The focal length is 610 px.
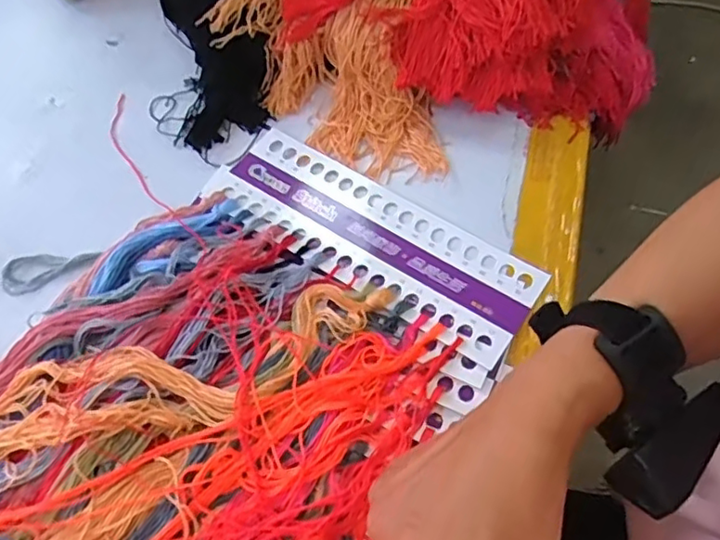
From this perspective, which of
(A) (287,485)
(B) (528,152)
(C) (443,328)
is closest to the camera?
(A) (287,485)

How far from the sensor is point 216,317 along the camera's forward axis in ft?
1.252

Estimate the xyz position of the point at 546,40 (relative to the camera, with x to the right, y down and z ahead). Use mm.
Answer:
(139, -171, 451)

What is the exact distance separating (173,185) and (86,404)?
0.187m

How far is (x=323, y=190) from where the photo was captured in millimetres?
454

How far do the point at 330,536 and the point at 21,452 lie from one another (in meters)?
0.177

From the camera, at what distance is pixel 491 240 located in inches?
16.72

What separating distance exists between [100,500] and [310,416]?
0.118 m

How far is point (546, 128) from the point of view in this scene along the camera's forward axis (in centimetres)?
48.2

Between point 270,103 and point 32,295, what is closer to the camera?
point 32,295

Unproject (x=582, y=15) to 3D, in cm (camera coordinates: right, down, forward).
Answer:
(16.8, -19.2, 45.8)

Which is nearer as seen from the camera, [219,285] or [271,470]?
[271,470]

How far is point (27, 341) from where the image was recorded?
378 millimetres

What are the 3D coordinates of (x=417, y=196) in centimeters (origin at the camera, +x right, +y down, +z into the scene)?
(4.2, -5.5, 44.8)

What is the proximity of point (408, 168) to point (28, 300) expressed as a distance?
0.287 m

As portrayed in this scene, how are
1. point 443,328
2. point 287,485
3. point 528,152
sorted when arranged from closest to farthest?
point 287,485 → point 443,328 → point 528,152

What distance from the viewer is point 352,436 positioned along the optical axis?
0.343 meters

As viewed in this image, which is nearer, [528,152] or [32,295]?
[32,295]

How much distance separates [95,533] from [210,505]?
0.191 ft

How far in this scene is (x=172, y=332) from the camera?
1.251ft

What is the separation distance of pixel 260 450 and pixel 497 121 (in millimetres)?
316

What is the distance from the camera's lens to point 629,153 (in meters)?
1.204

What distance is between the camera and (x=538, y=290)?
0.399m
